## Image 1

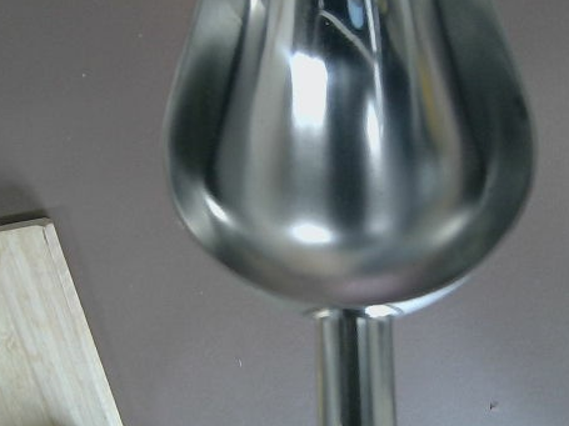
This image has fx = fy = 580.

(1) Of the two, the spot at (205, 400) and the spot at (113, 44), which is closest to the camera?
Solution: the spot at (113, 44)
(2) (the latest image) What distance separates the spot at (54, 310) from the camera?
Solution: 36.6 cm
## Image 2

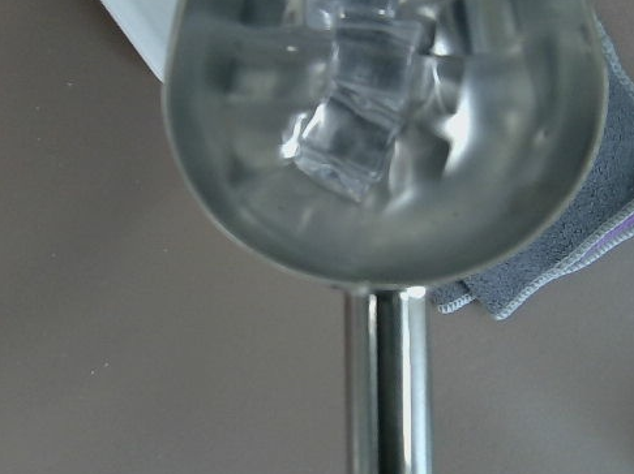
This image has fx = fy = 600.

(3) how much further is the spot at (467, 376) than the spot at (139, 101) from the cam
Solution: 5.4 cm
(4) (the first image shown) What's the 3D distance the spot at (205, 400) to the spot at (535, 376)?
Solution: 24.5 cm
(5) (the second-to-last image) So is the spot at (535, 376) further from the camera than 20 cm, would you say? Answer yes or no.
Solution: yes
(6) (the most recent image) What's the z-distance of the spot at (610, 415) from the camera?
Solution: 34.8 cm
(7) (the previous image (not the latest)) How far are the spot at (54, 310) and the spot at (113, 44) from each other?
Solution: 16.7 cm
